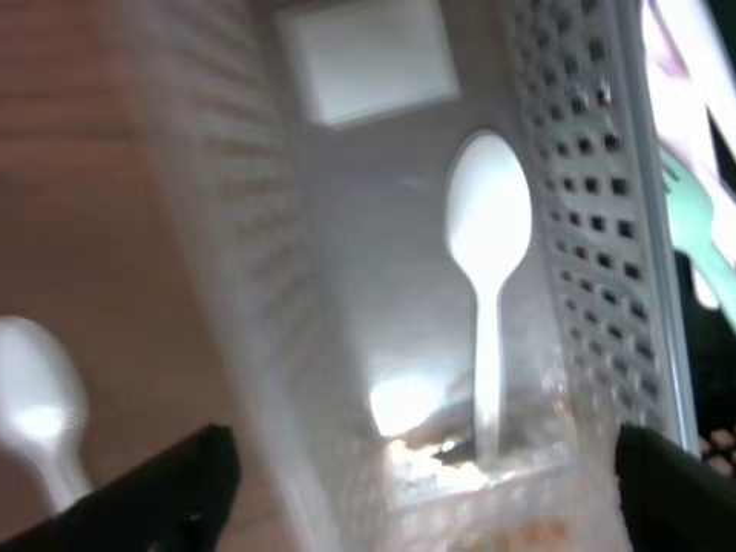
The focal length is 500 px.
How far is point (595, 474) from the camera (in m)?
0.247
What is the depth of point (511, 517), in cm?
25.2
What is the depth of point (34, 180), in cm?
21.0
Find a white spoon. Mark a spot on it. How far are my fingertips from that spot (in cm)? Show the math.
Where the fingertips would meet: at (415, 453), depth ≈ 9.5 cm
White spoon: at (489, 209), depth ≈ 22.4 cm
Ahead = object depth - fingertip depth = 22.4 - 9.5 = 12.9 cm
Right of the fingertips ≈ 3.2 cm
Down from the fingertips ≈ -6.4 cm
Straight-line distance = √(ahead² + right² + down²) = √(12.9² + 3.2² + (-6.4)²) = 14.8 cm
